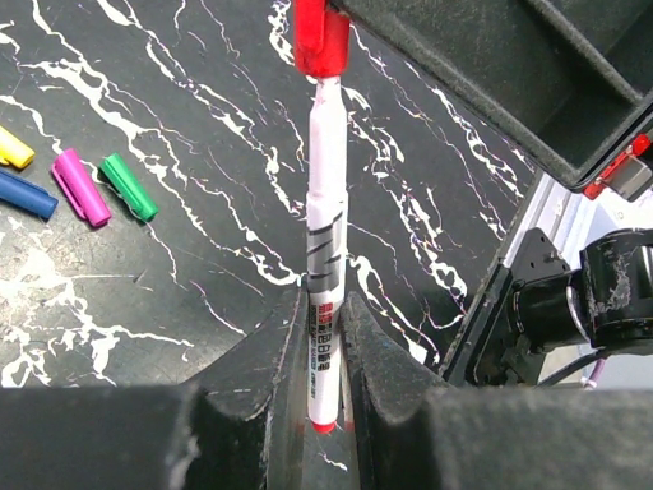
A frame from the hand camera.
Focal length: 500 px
**For this image, determine the depth of the surface at (32, 130).
A. 7.3 centimetres
B. 13.9 centimetres
C. 26.5 centimetres**
C

**Which is closest to the camera between the surface at (577, 340) and the surface at (153, 105)?
A. the surface at (577, 340)
B. the surface at (153, 105)**
B

**i need the depth for the surface at (517, 291)
A. 44.8 centimetres
B. 26.3 centimetres**
A

**Please give distance of the surface at (551, 195) from the surface at (577, 340).
A. 20.4 centimetres
B. 9.6 centimetres**
A

**How far does the surface at (648, 295) lie from the point of view of this shot?
A. 33.9 centimetres
B. 54.5 centimetres**
A

**Distance, the surface at (648, 295) to the surface at (32, 130)?
A. 27.4 centimetres
B. 39.7 centimetres**
B

